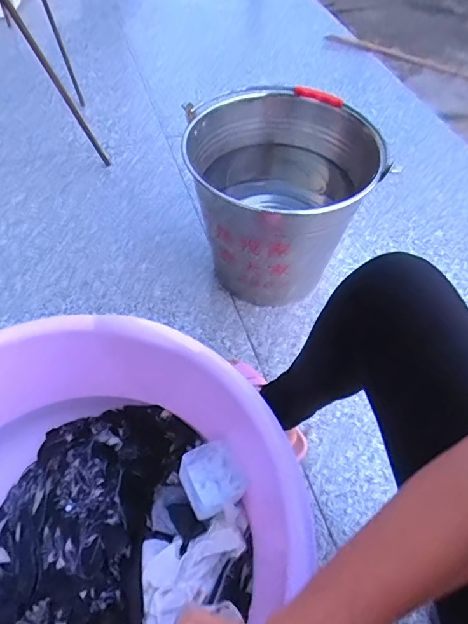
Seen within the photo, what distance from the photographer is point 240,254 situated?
78.6 centimetres

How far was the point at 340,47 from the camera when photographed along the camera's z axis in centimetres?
138.0

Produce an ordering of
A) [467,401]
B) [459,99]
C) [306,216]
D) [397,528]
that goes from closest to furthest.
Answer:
[397,528] < [467,401] < [306,216] < [459,99]

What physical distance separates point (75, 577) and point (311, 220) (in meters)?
0.564

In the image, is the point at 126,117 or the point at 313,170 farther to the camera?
the point at 126,117

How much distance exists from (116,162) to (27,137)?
0.255 m

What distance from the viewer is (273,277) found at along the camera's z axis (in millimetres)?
817

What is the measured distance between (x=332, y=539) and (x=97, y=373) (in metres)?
0.423

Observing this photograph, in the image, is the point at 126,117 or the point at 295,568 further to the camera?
the point at 126,117

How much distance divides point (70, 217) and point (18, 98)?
49.4 centimetres

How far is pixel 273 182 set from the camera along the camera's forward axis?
89.8 cm

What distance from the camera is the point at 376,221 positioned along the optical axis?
3.507ft

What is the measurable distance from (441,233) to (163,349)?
2.437ft

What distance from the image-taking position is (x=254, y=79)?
4.414 feet

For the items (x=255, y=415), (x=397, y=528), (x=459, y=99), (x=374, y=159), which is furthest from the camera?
(x=459, y=99)

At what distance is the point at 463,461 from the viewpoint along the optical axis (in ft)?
1.039

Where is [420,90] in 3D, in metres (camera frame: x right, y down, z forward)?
(0.612, -0.726, 1.506)

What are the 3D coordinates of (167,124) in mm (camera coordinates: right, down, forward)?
(-176, -496, 1218)

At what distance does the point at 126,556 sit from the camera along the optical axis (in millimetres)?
588

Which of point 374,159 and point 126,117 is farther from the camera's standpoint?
point 126,117

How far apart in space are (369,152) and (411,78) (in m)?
0.944

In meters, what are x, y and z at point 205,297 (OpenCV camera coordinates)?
(-0.056, -0.028, 0.914)

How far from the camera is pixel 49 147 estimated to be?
116.5 centimetres
